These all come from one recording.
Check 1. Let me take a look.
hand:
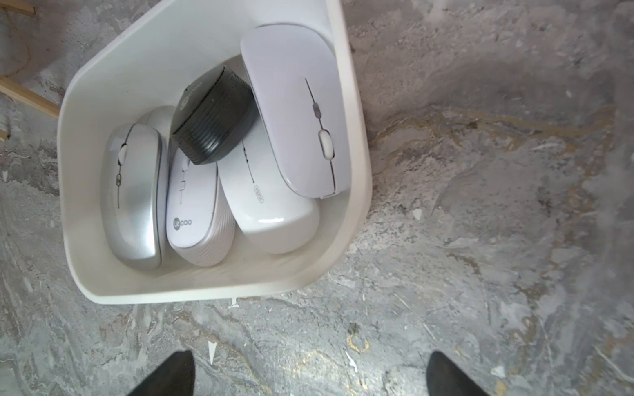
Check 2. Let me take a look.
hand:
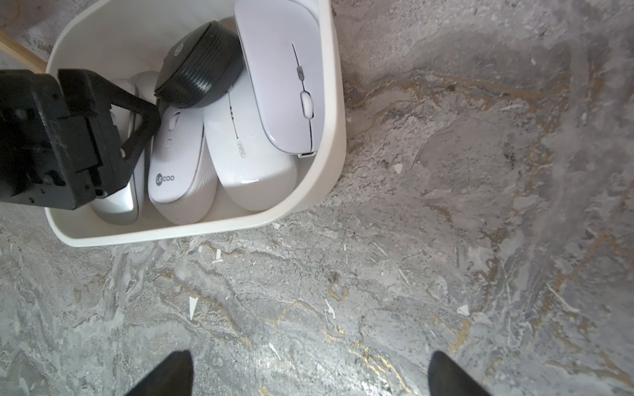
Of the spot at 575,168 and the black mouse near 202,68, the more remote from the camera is the black mouse near 202,68.
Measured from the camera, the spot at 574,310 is fourteen centimetres away.
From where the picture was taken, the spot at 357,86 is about nineteen centimetres away.
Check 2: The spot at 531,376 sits fifteen centimetres from the camera.
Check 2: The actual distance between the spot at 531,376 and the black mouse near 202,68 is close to twenty-five centimetres.
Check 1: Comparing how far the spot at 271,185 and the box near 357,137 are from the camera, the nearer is the box near 357,137.
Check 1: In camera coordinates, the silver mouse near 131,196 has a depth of twenty-two centimetres.
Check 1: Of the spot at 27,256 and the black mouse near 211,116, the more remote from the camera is the spot at 27,256.
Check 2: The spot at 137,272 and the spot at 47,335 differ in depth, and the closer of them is the spot at 137,272.
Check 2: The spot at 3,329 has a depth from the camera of thirty-five centimetres.
